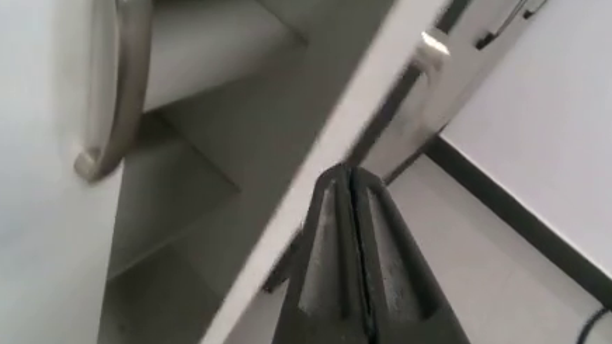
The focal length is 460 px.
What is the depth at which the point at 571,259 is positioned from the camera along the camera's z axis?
106.5 cm

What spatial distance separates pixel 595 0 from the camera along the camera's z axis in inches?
34.52

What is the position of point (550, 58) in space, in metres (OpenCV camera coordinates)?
(0.524, -0.242, 0.976)

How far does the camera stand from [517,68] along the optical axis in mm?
1018

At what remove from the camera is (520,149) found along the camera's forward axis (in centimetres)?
110.7

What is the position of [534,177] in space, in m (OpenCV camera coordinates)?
(0.560, 0.015, 1.107)

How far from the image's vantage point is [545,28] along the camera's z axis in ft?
3.066

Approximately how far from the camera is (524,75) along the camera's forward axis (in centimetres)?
101.9

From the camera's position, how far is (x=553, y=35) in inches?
36.81

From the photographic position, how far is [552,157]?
1.104 metres

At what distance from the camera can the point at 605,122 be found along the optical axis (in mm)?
1022
